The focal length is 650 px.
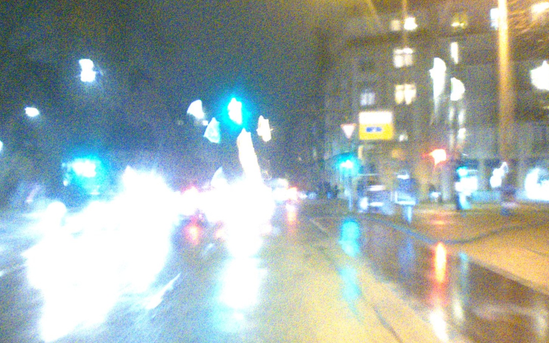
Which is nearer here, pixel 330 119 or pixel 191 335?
pixel 191 335

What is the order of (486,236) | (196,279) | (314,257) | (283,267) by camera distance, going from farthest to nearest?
(486,236) > (314,257) > (283,267) > (196,279)

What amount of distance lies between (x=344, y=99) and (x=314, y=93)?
6645mm

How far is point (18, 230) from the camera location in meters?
28.4

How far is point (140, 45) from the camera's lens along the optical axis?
36.8 m

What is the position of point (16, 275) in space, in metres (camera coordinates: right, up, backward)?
(-4.73, -1.82, -12.07)

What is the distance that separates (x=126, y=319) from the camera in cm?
733

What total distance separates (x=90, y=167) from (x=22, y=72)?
292 inches

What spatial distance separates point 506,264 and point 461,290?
10.2 ft

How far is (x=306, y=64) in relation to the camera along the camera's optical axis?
3571cm

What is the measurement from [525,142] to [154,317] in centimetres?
6004

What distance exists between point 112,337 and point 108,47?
3416 cm

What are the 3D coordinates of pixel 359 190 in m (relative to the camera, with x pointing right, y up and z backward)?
(4.58, -0.99, -34.74)

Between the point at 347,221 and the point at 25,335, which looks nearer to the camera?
the point at 25,335

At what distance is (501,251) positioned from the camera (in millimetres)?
13911

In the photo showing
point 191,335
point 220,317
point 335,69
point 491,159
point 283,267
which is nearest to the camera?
point 191,335

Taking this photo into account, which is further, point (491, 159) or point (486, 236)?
point (491, 159)

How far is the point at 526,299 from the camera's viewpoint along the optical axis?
7985mm

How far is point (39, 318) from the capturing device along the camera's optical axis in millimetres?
7631

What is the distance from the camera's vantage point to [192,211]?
89.8 feet

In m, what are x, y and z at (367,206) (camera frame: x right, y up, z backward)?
(4.52, -1.61, -31.42)

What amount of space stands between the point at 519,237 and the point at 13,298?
42.6 ft

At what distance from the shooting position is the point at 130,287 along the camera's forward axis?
9.74 metres
